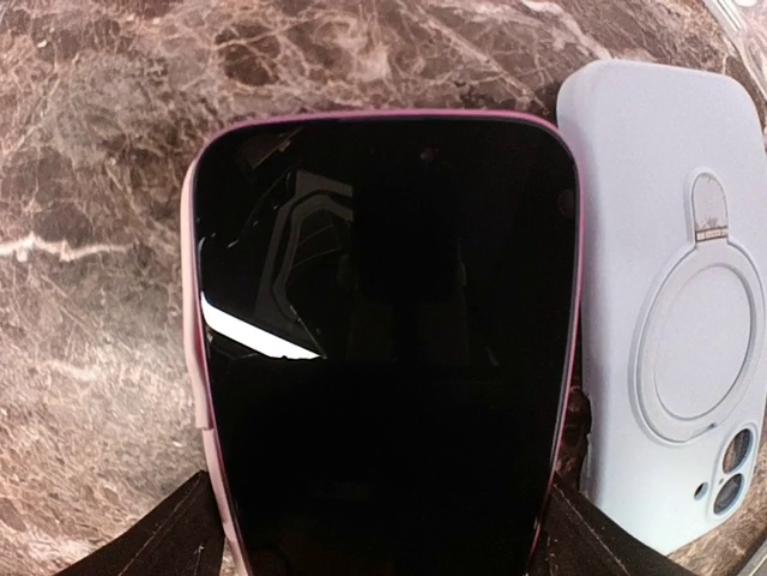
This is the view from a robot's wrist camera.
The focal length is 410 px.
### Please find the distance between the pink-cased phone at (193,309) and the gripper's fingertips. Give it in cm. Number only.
6.2

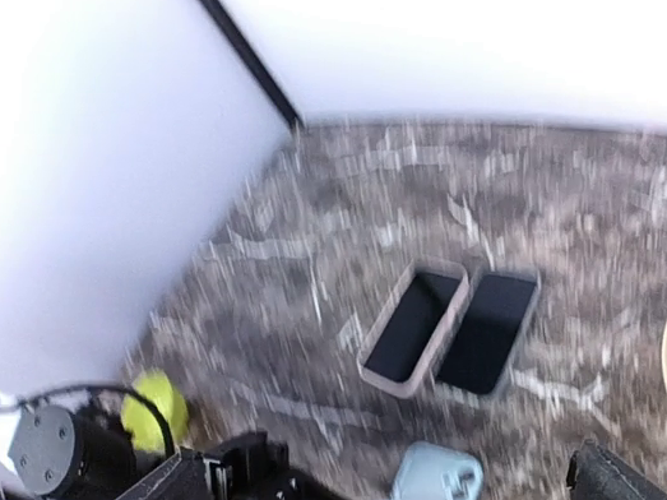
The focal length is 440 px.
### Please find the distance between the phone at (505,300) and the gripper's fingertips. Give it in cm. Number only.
37.5

